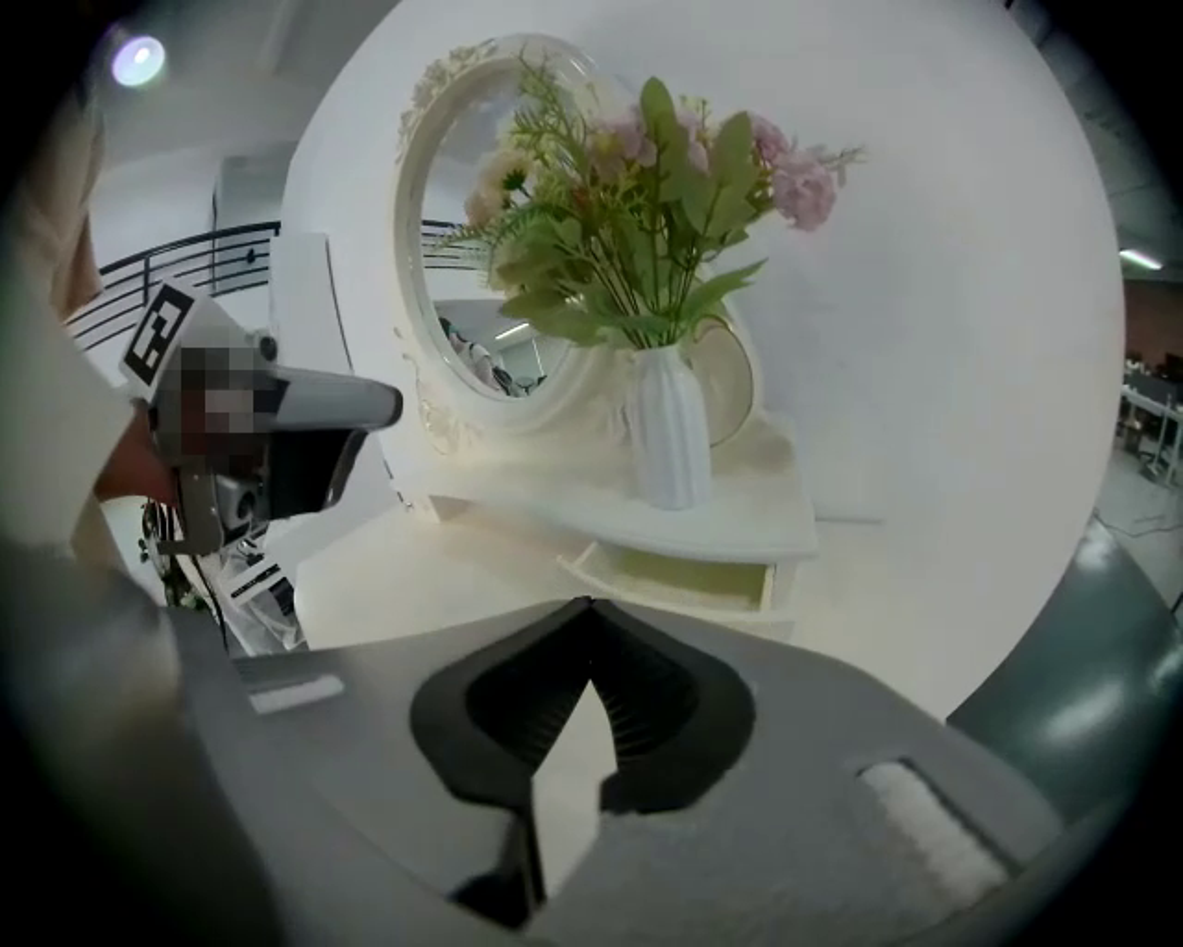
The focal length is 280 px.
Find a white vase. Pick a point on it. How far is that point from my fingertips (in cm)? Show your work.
Where the fingertips would meet: pixel (575, 599), depth ≈ 10.7 cm
White vase: pixel (671, 431), depth ≈ 19.4 cm
Ahead = object depth - fingertip depth = 19.4 - 10.7 = 8.7 cm
Right of the fingertips ≈ 6.3 cm
Down from the fingertips ≈ -7.9 cm
Total distance = √(ahead² + right² + down²) = √(8.7² + 6.3² + (-7.9)²) = 13.3 cm
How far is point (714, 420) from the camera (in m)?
0.260
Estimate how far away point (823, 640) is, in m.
0.159
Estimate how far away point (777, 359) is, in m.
0.246
